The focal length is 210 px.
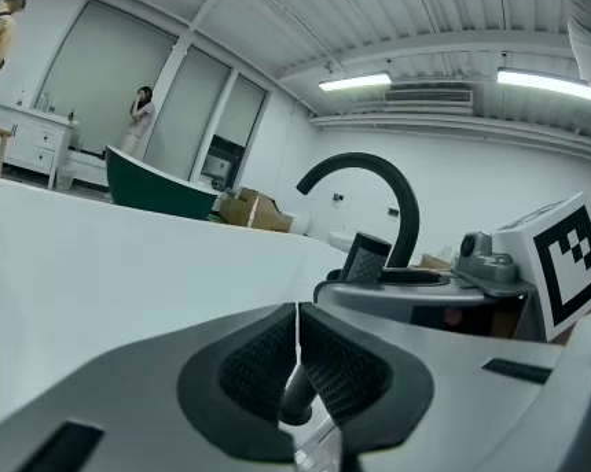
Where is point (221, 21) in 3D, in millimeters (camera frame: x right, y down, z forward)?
(-1116, -3106, 1963)

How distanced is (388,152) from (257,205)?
2.502 meters

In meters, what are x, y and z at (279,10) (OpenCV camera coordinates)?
(-0.204, -2.738, 1.633)

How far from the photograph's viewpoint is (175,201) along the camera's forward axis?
6.274ft

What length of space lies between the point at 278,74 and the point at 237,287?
385.4cm

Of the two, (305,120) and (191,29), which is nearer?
(191,29)

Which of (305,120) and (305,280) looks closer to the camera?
(305,280)

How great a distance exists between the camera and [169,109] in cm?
258.0

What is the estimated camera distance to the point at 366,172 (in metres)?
3.630

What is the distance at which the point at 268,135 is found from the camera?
12.567 ft

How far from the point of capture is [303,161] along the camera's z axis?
459.3cm

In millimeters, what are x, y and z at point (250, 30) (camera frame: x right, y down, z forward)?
(-684, -3004, 2127)

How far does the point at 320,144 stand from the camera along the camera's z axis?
4365 mm

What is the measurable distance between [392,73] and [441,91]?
0.761 m

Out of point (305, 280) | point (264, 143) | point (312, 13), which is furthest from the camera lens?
point (264, 143)

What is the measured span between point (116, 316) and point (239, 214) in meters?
2.412

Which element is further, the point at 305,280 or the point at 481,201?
the point at 481,201

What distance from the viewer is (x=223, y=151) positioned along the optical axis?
11.728 ft

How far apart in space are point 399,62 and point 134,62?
3.788m

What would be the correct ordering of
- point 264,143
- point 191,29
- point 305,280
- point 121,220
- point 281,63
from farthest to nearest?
1. point 264,143
2. point 281,63
3. point 191,29
4. point 305,280
5. point 121,220

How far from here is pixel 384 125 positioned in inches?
131.54

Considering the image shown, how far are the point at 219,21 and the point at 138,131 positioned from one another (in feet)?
6.739

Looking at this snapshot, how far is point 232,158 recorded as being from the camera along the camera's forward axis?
377.7cm
